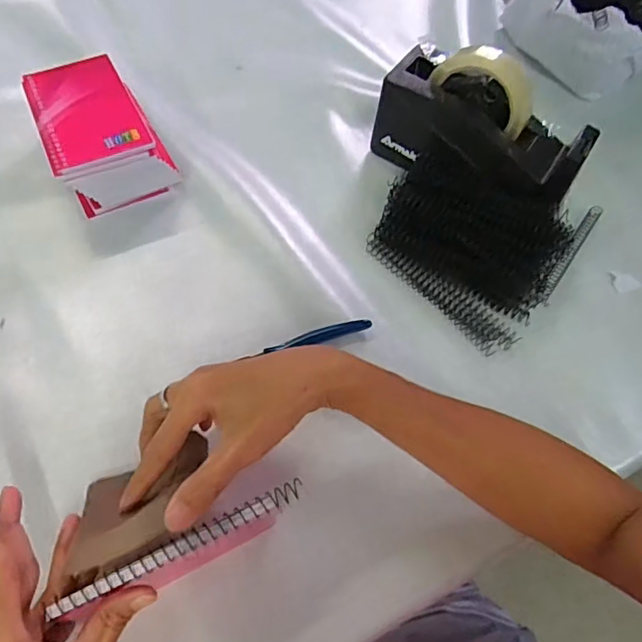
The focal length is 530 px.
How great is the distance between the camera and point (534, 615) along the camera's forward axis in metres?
0.543

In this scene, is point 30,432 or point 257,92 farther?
point 257,92

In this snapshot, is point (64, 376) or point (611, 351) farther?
point (611, 351)

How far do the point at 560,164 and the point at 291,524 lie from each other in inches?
15.18

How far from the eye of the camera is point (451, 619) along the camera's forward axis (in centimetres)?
48.2

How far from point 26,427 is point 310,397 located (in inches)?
9.35

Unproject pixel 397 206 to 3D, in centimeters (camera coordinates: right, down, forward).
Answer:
(7.3, -11.0, 50.5)

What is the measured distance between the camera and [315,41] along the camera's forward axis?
654 millimetres

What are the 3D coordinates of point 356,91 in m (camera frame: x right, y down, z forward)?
(0.042, -0.268, 0.617)

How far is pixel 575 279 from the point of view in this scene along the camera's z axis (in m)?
0.490

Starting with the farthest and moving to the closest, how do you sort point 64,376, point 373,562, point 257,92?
point 257,92
point 64,376
point 373,562

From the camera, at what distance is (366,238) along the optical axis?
1.665 ft

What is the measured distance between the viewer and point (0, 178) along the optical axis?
0.516m

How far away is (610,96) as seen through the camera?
2.109 ft

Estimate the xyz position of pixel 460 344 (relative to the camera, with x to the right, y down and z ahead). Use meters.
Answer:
(0.122, 0.020, 0.463)

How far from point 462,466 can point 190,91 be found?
49.5cm

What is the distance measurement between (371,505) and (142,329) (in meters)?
0.236

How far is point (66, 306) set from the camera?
45.7cm

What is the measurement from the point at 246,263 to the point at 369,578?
27.4 cm

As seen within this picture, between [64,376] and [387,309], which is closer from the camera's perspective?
[64,376]

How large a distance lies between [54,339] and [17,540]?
185 mm

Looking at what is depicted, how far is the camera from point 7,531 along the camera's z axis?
0.977 ft

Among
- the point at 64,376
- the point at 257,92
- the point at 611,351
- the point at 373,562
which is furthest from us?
the point at 257,92
